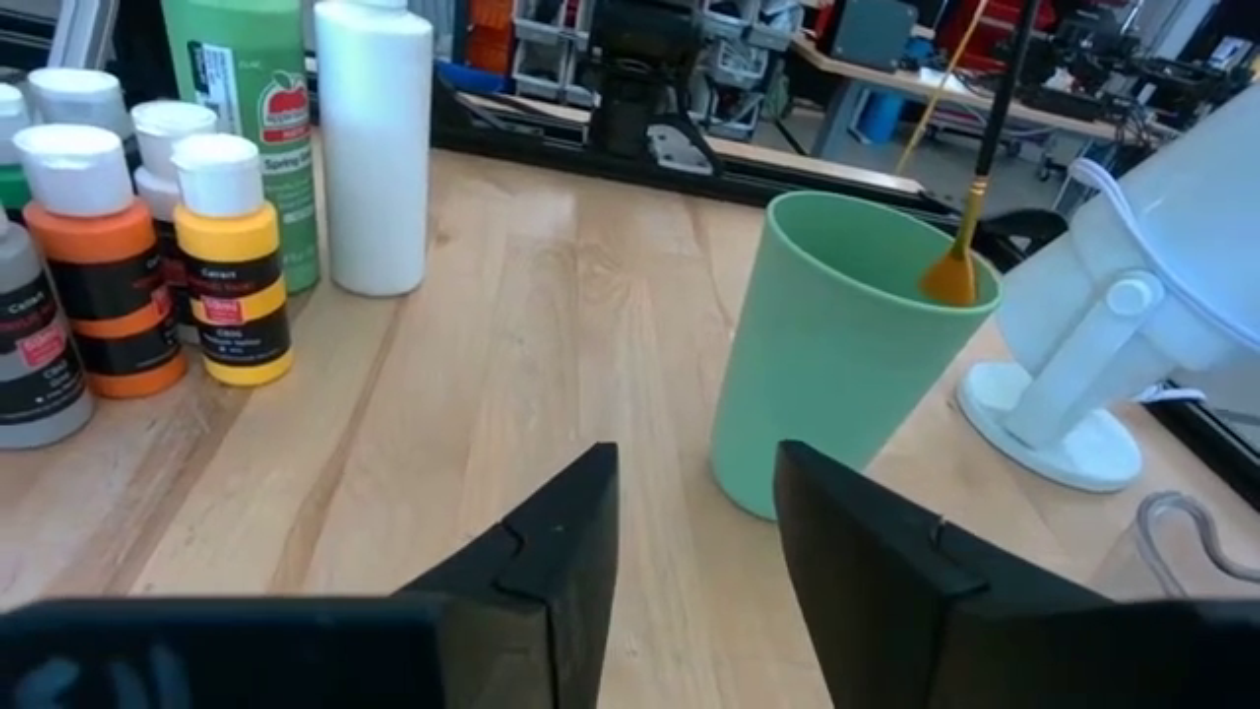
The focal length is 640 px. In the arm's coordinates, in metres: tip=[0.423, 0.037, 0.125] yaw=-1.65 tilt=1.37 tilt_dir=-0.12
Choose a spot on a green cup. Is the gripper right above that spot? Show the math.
Green cup: pixel (847, 347)
Going straight down, the gripper lands: below the picture
Gap right in the picture ≈ 0.065 m
Gap up in the picture ≈ 0.097 m
Picture right, in the arm's axes = (cos(yaw), sin(yaw)) = (cos(-1.65), sin(-1.65)) = (-0.079, -0.997)
Picture up, in the arm's axes = (-sin(yaw), cos(yaw)) = (0.997, -0.079)
Move = gap right × picture right + gap up × picture up = 0.065 × (-0.079, -0.997) + 0.097 × (0.997, -0.079) = (0.092, -0.072) m
Target = tip + move = (0.423, 0.037) + (0.092, -0.072) = (0.515, -0.035) m
Distance to move = √(0.092² + (-0.072)²) = 0.117 m
Lined up (within 0.02 m)? 0.117 ≥ 0.02, so no
